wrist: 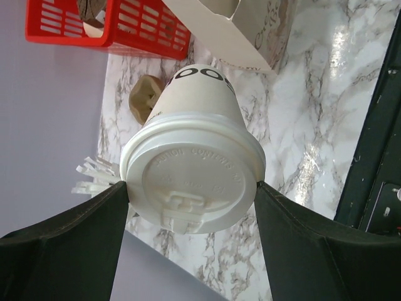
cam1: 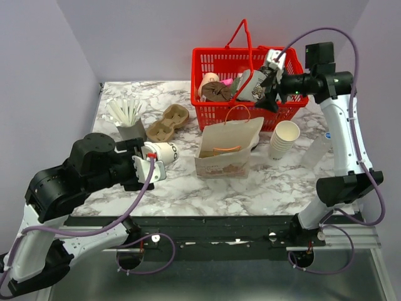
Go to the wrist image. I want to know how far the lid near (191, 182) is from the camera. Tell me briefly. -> Looks like 14.0 cm.
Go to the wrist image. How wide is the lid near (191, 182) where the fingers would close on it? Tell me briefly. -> It's about 8.1 cm across.
